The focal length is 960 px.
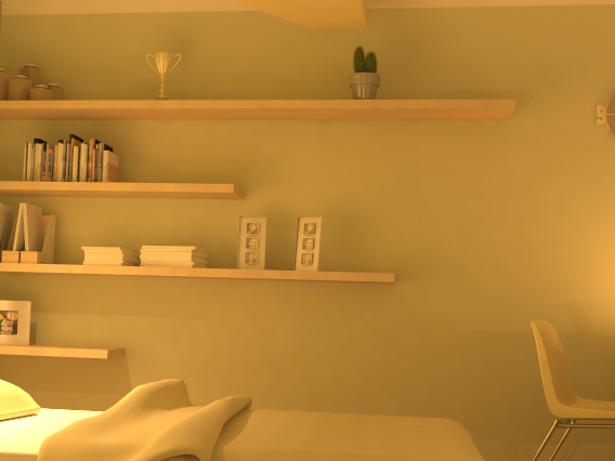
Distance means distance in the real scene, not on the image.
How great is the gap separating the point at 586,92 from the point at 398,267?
122cm

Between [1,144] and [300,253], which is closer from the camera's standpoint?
[300,253]

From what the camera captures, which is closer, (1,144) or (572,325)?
(572,325)

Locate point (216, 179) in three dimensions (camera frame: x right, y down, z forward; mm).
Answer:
(-462, -259, 4815)

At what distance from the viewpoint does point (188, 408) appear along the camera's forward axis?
3.49 m

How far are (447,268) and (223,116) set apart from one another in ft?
4.33

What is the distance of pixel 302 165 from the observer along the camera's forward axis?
478 centimetres

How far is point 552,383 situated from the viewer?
3.90 metres

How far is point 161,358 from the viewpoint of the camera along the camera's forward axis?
15.6 feet

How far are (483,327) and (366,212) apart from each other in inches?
30.7

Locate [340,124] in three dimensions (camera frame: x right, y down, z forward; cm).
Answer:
(16, -52, 478)

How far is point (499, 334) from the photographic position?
182 inches

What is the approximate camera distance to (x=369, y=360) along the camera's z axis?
4671 millimetres

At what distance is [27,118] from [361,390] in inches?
85.9

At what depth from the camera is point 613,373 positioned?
4.57 meters

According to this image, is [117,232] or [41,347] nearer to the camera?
[41,347]

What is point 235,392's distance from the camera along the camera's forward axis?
4717mm

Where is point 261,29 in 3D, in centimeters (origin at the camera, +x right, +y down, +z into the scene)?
(-23, -102, 486)

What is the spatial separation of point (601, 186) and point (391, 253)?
103 cm

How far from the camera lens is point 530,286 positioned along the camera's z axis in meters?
4.64

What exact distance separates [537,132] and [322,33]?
45.6 inches
